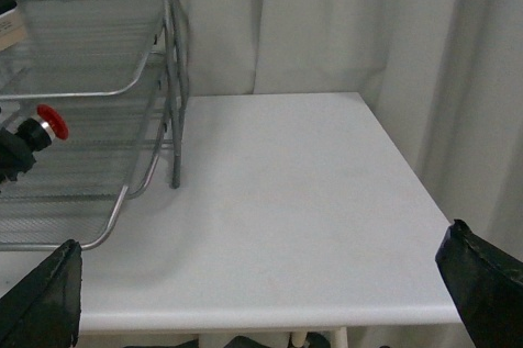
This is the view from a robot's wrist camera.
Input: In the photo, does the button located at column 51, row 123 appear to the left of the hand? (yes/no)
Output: yes
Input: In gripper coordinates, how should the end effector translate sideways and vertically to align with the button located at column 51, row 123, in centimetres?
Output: left 15.6cm, down 12.0cm
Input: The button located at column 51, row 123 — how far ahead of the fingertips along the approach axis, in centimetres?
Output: 29.0cm
